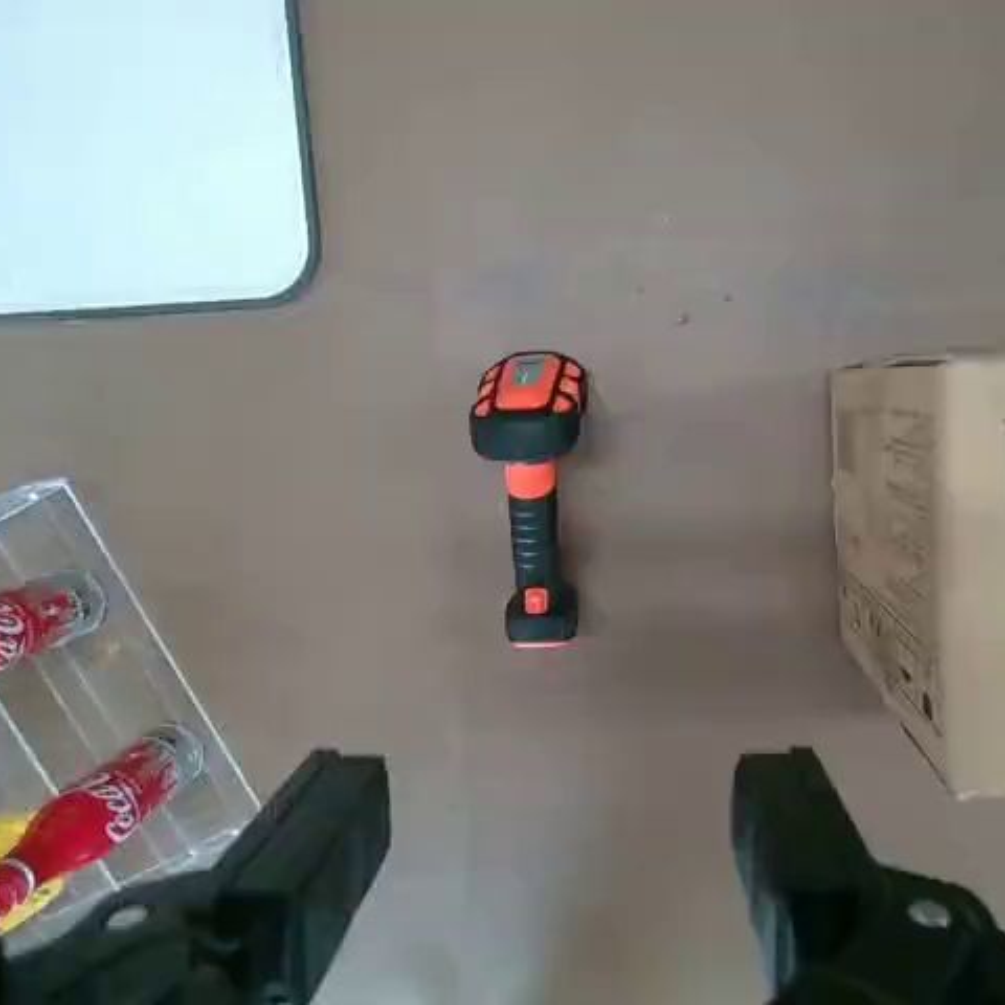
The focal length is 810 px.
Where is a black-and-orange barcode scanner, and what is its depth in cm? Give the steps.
Position in the image: (534, 392)
Edge pixels: (517, 645), (530, 353)
Size in pixels = √((530 − 517)² + (645 − 353)²) = 292 px
Physical size ≈ 20.2 cm
Distance = focal length × physical size ÷ size in pixels = 810 × 20.2 ÷ 292 = 56.0 cm
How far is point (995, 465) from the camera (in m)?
0.347
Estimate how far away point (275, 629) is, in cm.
62.4
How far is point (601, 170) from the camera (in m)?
0.558
